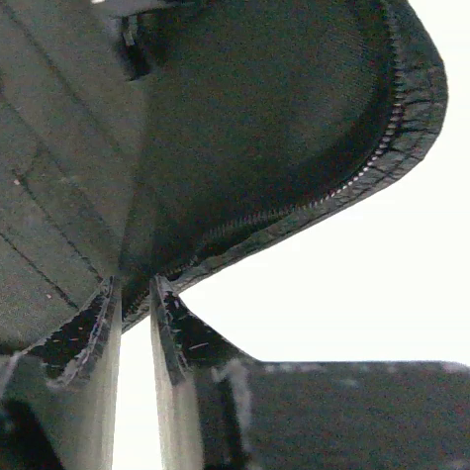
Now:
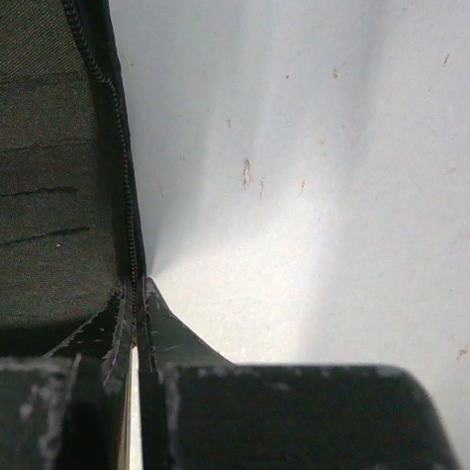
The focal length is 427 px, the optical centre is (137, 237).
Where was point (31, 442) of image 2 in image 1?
on the gripper
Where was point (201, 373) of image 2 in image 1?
on the gripper
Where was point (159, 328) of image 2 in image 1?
on the gripper
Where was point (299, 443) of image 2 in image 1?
on the gripper
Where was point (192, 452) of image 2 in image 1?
on the gripper
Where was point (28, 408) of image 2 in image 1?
on the gripper
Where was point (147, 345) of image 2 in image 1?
on the gripper
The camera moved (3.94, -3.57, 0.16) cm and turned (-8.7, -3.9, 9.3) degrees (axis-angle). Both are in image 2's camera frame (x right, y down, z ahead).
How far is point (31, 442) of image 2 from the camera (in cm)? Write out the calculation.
In image 1: it moves with the camera, so can't triangulate
Estimated depth ≈ 3.1 cm
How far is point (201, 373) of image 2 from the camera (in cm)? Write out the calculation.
In image 1: it moves with the camera, so can't triangulate
Estimated depth ≈ 3.4 cm
